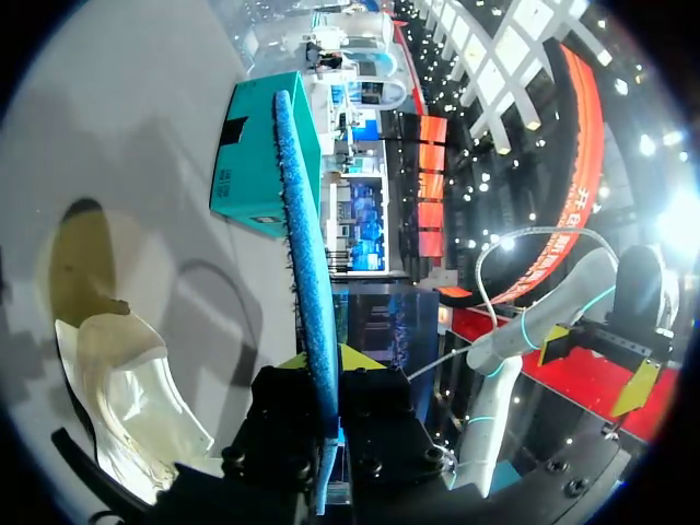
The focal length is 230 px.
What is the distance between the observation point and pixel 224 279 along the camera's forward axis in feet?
1.323

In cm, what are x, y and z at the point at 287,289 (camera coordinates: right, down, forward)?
(-20.4, 10.0, 82.9)

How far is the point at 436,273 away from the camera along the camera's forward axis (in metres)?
6.322

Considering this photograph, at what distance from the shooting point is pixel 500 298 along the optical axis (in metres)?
4.354

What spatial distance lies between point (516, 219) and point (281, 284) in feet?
17.498

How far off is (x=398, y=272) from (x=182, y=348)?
21.158ft

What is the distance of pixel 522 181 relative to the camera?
3.715 metres

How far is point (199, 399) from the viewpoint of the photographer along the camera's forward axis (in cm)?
27.0

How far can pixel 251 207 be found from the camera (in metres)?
0.351

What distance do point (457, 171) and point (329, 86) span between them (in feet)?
14.262

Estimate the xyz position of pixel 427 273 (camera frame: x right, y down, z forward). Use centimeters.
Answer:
(242.7, 34.6, 636.0)

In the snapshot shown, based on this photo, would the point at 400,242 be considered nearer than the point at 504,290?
No

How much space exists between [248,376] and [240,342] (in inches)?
3.84

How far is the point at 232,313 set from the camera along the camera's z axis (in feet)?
1.398

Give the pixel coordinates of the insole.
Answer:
(307,252)

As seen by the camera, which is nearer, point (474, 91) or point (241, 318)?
point (241, 318)

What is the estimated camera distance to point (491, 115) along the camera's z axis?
373.5 cm

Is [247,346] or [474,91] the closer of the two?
[247,346]
